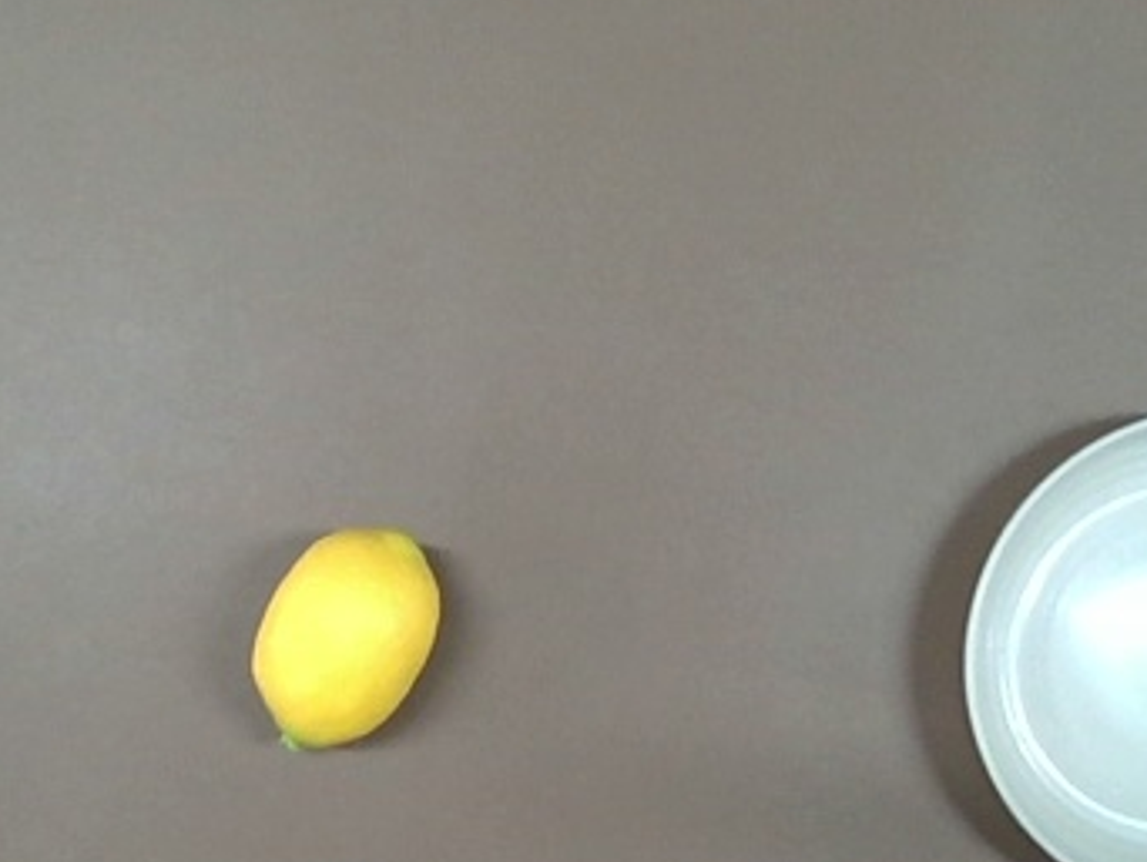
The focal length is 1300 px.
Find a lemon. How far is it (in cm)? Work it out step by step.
Location: (347, 632)
Edges: (345, 531), (345, 742)
Size in pixels = 742 - 531 = 211 px
Real size: about 7.8 cm
Distance from the camera = focal length * real size / size in pixels = 1300 * 7.8 / 211 = 48.1 cm
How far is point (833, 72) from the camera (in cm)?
52.1
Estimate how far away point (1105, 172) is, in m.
0.520
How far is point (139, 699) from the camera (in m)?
0.529
